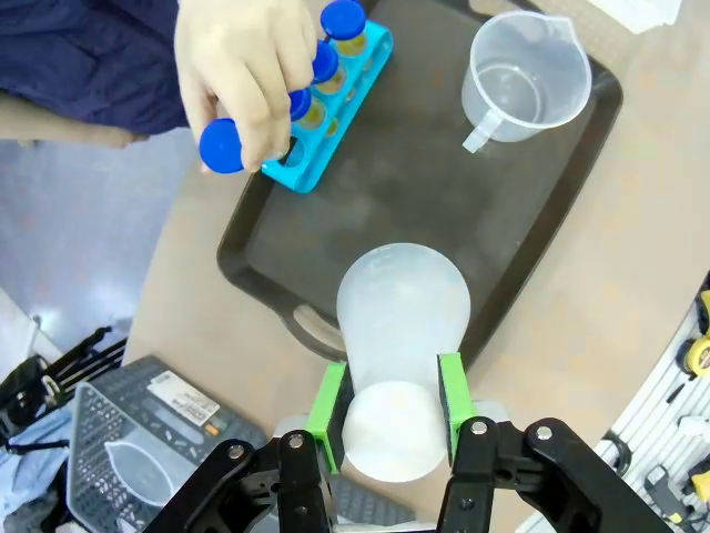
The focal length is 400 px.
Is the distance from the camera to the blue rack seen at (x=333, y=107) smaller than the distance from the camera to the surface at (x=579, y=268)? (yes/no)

yes

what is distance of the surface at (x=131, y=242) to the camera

147cm

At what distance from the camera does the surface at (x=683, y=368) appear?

48cm

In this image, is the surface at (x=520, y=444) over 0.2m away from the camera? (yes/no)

no

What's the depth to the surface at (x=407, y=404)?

12cm

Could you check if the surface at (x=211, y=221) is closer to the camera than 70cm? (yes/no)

yes

